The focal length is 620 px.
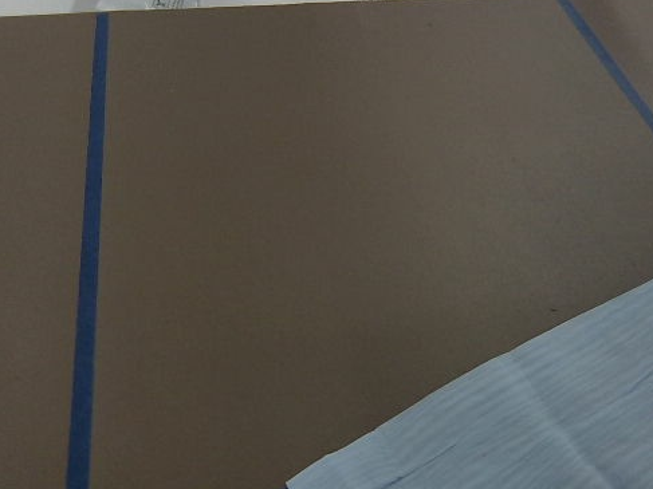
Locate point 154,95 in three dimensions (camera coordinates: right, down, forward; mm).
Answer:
(-123, -106, 446)

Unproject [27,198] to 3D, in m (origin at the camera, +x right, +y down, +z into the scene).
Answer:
(-0.183, -0.028, 0.379)

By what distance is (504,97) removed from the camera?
476mm

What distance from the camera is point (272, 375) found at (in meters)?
0.321

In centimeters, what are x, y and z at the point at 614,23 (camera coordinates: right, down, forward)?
(25.0, -19.2, 54.7)

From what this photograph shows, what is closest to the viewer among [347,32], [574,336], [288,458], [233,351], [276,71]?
[288,458]

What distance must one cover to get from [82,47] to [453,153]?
0.950 ft

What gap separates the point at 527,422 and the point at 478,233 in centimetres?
12.3

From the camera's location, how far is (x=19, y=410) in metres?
0.299

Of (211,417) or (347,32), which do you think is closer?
(211,417)

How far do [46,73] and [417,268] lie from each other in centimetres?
30.4

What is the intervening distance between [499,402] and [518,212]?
0.136 metres

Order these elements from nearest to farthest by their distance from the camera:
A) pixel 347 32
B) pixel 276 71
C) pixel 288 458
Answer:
pixel 288 458
pixel 276 71
pixel 347 32

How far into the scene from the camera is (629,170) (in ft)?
1.432

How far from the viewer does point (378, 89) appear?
0.470 meters

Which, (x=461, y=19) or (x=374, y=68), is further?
(x=461, y=19)

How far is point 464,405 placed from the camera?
319 mm

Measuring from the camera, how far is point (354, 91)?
0.466 m

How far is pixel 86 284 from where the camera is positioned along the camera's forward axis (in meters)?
0.346

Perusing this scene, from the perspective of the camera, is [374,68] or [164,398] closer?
[164,398]

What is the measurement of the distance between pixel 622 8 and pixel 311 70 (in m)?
0.299

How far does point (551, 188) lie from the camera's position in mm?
420

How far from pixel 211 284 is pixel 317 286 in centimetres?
6.0
